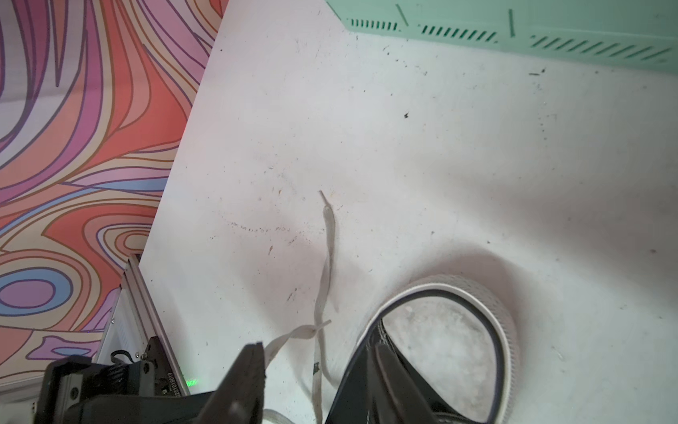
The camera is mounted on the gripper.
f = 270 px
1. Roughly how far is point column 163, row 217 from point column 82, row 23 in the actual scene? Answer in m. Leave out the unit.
0.302
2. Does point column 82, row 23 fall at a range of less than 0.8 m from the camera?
Yes.
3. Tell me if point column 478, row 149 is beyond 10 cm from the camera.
Yes.
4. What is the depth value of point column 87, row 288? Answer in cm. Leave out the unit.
51.4
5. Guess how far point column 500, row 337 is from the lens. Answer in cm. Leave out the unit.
14.7
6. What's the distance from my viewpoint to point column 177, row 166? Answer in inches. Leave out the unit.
18.8
